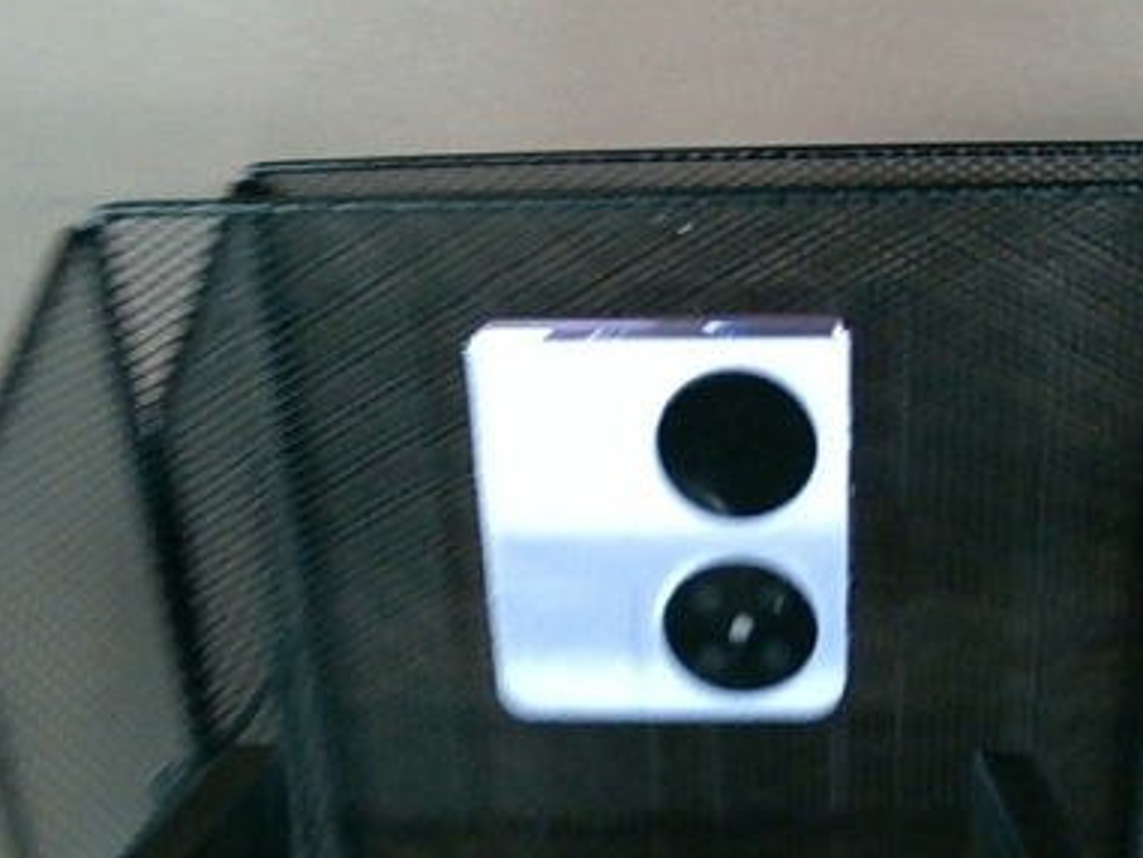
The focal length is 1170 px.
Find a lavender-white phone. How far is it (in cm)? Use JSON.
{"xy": [670, 517], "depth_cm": 23.1}
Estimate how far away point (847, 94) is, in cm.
28.7
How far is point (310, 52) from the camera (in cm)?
29.1
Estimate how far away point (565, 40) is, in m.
0.287
